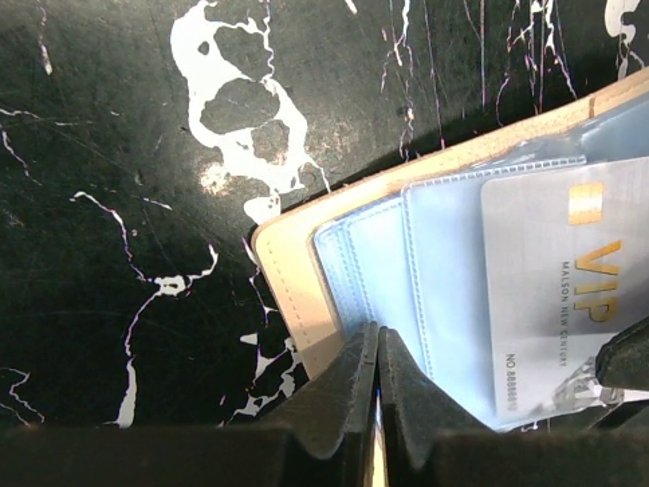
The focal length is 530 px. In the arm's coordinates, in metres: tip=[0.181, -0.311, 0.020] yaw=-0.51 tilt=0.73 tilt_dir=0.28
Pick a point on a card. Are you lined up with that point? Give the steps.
Card: pixel (585, 242)
Spot straight below the gripper: (364, 328)
Gap right in the picture ≈ 0.046 m
Gap up in the picture ≈ 0.029 m
Picture right, in the arm's axes = (cos(yaw), sin(yaw)) = (cos(-0.51), sin(-0.51)) = (0.873, -0.488)
Picture up, in the arm's axes = (-sin(yaw), cos(yaw)) = (0.488, 0.873)
Move = gap right · picture right + gap up · picture up = 0.046 · (0.873, -0.488) + 0.029 · (0.488, 0.873) = (0.054, 0.003) m
Goal = tip + move = (0.181, -0.311) + (0.054, 0.003) = (0.235, -0.308) m
Length of the move = √(0.054² + 0.003²) = 0.054 m
Lined up (within 0.02 m)? 0.054 ≥ 0.02, so no
